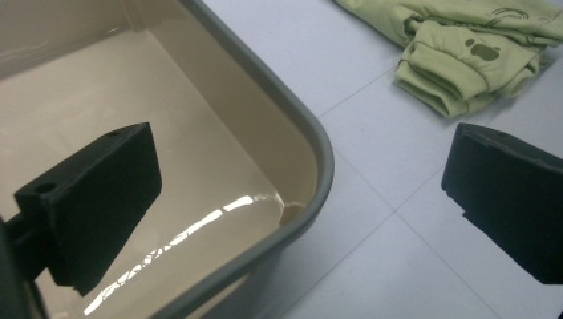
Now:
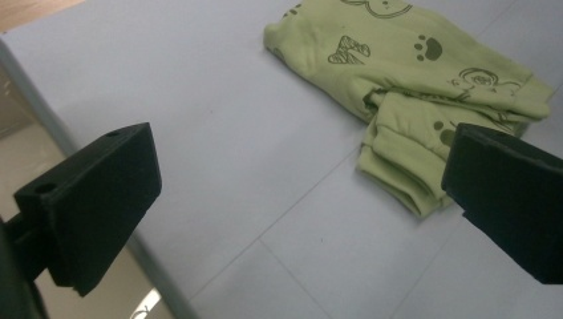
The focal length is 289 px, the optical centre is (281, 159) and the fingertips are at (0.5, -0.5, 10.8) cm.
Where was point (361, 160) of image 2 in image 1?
[399, 72]
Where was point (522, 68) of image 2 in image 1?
[552, 6]
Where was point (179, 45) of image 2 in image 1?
out of view
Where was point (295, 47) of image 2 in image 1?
out of view
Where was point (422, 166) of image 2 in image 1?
[454, 73]
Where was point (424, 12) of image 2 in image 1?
out of view
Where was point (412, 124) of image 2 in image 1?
[446, 41]
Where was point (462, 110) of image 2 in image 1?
[492, 34]
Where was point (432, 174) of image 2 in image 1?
[462, 80]
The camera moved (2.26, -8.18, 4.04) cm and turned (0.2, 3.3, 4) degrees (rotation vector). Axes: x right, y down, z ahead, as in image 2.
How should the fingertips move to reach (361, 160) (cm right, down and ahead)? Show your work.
Same point in image 1: (399, 72)
Lens distortion: small
Without the rotation = (399, 72) rotated by (-0.2, -3.3, -4) degrees = (374, 68)
Shift in y = 68 − 160 = -92 px
Pixels from centre = 68 − 159 = -91 px
Depth = (focal length × move down − pixels from centre × move ahead) ÷ shift = (289 × (-8.18) − (-91) × 4.04) ÷ (-92) = (-2364.02 − (-367.64)) ÷ (-92) = -1996.38 ÷ (-92) = 21.7 cm
Right of the camera = (x − centre x) × depth ÷ focal length = (361 − 281) × 21.7 ÷ 289 = 6.0 cm
Down from the camera = (y − centre y) × depth ÷ focal length = (160 − 159) × 21.7 ÷ 289 = 0.1 cm
Offset = (right, down, depth) − fingertips = (6.0, 0.1, 21.7) − (0.5, -0.5, 10.8) = (5.5, 0.6, 10.9) cm
Between the fingers? no
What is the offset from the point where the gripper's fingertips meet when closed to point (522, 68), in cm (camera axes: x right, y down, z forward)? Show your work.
Same point in image 1: (552, 6)
Lens distortion: small
Without the rotation = (552, 6) rotated by (-0.2, -3.3, -4) degrees = (511, -2)
Shift in y = -2 − 68 = -70 px
Pixels from centre = -2 − 159 = -161 px
Depth = (focal length × move down − pixels from centre × move ahead) ÷ shift = (289 × (-8.18) − (-161) × 4.04) ÷ (-70) = (-2364.02 − (-650.44)) ÷ (-70) = -1713.58 ÷ (-70) = 24.5 cm
Right of the camera ≈ 20.7 cm
Down from the camera ≈ -7.8 cm
Offset = (right, down, depth) − fingertips = (20.7, -7.8, 24.5) − (0.5, -0.5, 10.8) = (20.2, -7.3, 13.7) cm
Between the fingers? no
